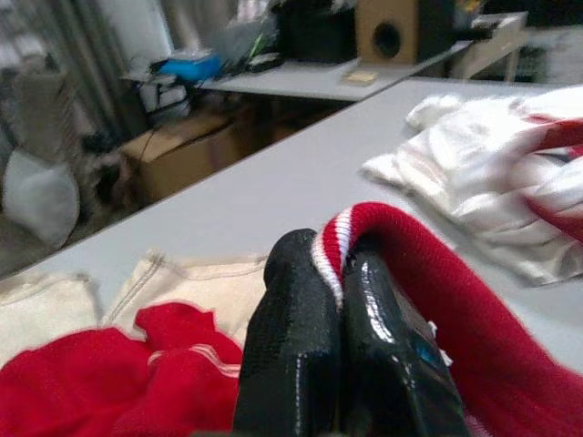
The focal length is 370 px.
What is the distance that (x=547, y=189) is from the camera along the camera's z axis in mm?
355

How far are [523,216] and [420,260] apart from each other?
0.349m

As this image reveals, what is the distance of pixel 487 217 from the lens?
0.392 m

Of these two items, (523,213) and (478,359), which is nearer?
(478,359)

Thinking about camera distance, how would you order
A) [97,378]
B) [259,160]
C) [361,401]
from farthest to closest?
[259,160] > [97,378] > [361,401]

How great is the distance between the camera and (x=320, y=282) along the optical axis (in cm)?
6.7

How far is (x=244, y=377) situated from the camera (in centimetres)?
6.0

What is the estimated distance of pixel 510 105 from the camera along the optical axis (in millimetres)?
653

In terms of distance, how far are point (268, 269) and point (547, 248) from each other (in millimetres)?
380

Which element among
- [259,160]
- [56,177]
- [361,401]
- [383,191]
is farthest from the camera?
[56,177]

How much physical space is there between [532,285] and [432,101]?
0.491 m

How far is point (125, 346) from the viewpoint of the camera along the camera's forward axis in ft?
0.894

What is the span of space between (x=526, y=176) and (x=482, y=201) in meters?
0.051

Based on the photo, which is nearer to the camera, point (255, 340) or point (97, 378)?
point (255, 340)

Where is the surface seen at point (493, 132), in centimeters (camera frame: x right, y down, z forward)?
(27.8, -12.3, 50.9)

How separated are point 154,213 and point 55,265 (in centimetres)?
16.2

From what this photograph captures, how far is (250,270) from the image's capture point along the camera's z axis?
0.452 m

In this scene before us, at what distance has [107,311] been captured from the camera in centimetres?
40.6

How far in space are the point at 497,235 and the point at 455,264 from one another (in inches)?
14.03

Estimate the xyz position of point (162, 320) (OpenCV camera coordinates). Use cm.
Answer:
(-10.6, 8.2, 30.5)

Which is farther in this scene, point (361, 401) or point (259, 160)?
point (259, 160)

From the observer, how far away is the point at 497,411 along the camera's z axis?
0.094 meters

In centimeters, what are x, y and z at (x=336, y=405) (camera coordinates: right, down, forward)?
(0.7, 3.1, 6.2)
